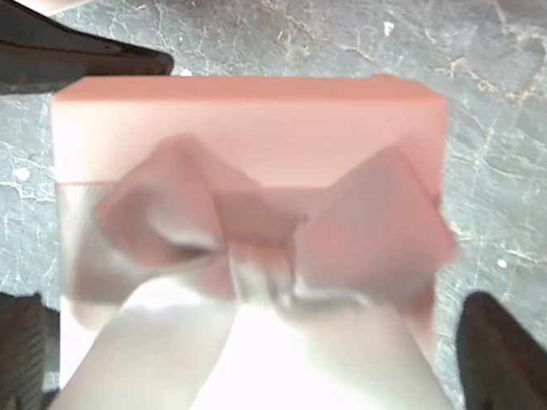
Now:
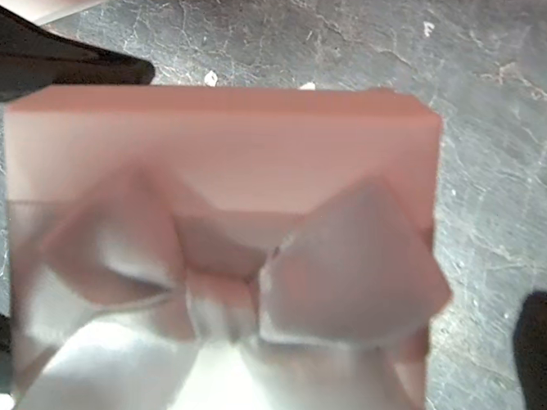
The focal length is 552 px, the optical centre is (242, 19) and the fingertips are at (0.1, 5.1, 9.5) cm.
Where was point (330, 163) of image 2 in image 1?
[350, 140]
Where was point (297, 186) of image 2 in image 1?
[322, 160]
